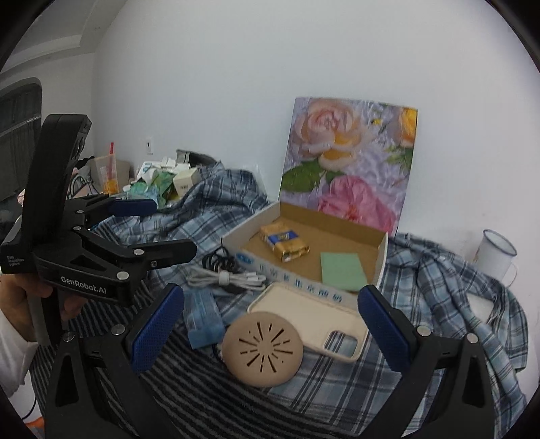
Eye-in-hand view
How far away from the viewer does the beige phone case at pixel [304, 314] sit? Answer in meters. Answer: 0.24
quick q: the round beige slotted disc at pixel [262, 348] under 0.3 m from the cam? Answer: Yes
From the camera, how far is the spot at [250, 347]? Answer in meters. Answer: 0.17
distance from camera to the spot at [124, 86]? Answer in meters. Answer: 0.94
Tell me the distance from the viewpoint to the blue tissue pack at pixel [204, 321]. Answer in meters. Answer: 0.20
What distance separates the spot at [415, 98] from the camera? Answer in meters. Answer: 0.30
Depth reading at the spot at [407, 313]? Answer in meters. Answer: 0.22
